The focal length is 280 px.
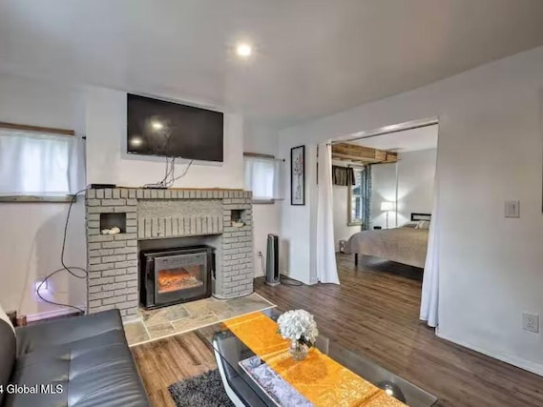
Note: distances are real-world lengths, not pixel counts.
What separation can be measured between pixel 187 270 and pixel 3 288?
1.67 m

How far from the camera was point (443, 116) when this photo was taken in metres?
2.51

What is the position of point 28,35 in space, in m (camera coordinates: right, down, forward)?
(-1.65, -1.14, 1.92)

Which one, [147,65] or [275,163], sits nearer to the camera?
[147,65]

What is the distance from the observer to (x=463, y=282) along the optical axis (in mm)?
2398

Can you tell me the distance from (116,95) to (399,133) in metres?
3.98

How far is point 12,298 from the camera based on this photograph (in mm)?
2706

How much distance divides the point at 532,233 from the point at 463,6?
1610mm

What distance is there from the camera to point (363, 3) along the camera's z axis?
155cm

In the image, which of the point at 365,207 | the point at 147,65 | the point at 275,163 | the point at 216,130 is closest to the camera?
the point at 147,65

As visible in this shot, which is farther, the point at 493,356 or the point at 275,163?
the point at 275,163

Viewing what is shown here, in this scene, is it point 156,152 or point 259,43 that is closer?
point 259,43

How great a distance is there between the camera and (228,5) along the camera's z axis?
1.59 metres

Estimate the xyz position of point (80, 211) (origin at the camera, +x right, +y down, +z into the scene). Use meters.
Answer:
(-1.99, 0.08, 2.95)

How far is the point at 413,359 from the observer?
2168mm

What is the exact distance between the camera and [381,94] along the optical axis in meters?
2.91

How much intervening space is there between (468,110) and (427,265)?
1.45 m

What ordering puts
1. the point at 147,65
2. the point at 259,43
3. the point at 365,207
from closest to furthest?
1. the point at 259,43
2. the point at 147,65
3. the point at 365,207

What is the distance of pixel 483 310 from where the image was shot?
2271 mm

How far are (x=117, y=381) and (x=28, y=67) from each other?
265 centimetres

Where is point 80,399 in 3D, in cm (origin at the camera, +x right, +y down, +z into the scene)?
(-80, 83, 119)

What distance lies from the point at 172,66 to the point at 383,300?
3341mm

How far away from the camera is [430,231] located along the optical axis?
2762 mm
